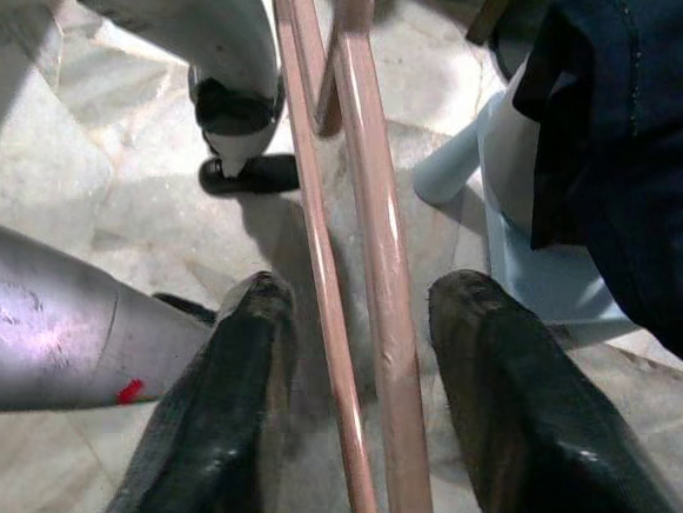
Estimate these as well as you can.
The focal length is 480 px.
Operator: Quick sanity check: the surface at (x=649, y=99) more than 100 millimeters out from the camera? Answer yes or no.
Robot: yes
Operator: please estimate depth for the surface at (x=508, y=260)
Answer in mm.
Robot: Close to 539 millimeters.
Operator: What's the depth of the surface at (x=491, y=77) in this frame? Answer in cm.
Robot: Around 85.5 centimeters.
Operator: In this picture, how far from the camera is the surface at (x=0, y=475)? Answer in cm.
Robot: Depth: 68.3 centimeters.
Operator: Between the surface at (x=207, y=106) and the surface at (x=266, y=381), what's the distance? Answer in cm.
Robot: I get 42.1 centimeters.
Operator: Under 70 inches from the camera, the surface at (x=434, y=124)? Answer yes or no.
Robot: yes
